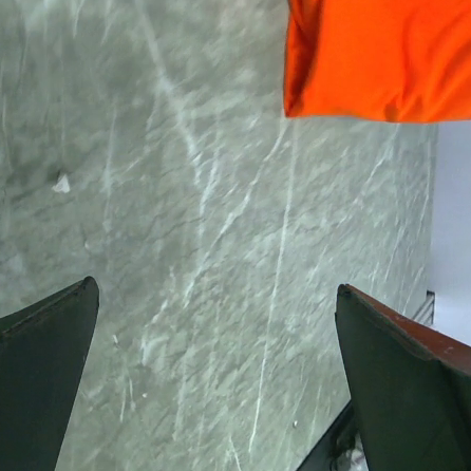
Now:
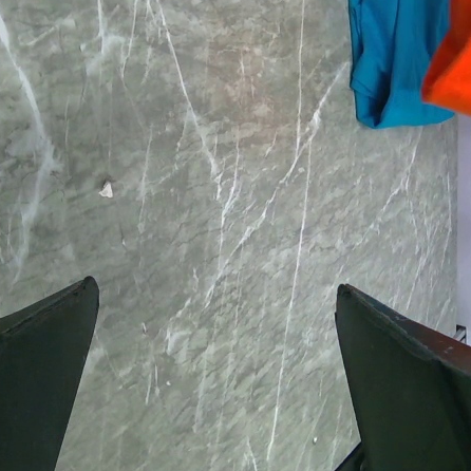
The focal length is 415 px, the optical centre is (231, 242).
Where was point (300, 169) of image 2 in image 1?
[286, 143]
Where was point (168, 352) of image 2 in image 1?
[144, 362]
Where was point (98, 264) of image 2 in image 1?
[56, 275]
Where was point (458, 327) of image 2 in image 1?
[428, 293]
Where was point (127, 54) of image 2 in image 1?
[80, 4]
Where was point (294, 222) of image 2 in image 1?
[278, 203]
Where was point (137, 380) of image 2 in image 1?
[110, 398]
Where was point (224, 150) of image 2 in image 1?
[203, 126]
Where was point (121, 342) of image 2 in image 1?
[89, 360]
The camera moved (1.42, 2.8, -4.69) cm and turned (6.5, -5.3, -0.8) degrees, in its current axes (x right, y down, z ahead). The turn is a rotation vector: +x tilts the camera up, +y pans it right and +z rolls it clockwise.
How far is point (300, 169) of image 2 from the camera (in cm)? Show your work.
Match in image 1: (286, 143)
Lens distortion: small
Without the rotation = (286, 143) rotated by (-6.5, 5.3, 0.8) degrees = (325, 191)
Parallax in x = 325 − 300 = 25 px
Pixels from centre = 325 − 231 = 94 px
Depth = (focal length × move right − pixels from centre × move ahead) ÷ parallax = (415 × 1.42 − 94 × (-4.69)) ÷ 25 = (589.3 − (-440.86)) ÷ 25 = 1030.16 ÷ 25 = 41.2 cm
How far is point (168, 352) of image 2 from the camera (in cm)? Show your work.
Match in image 1: (144, 362)
Lens distortion: small
Without the rotation = (144, 362) rotated by (-6.5, 5.3, 0.8) degrees = (179, 412)
Parallax in y = 412 − 352 = 60 px
Pixels from centre = 412 − 242 = 170 px
Depth = (focal length × move down − pixels from centre × move ahead) ÷ parallax = (415 × 2.8 − 170 × (-4.69)) ÷ 60 = (1162 − (-797.3)) ÷ 60 = 1959.3 ÷ 60 = 32.7 cm
